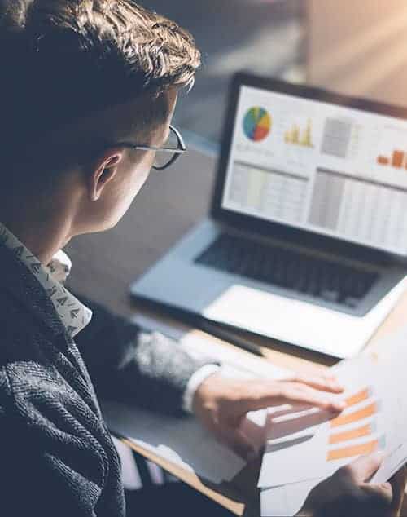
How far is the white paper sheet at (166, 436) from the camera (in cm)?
148.9
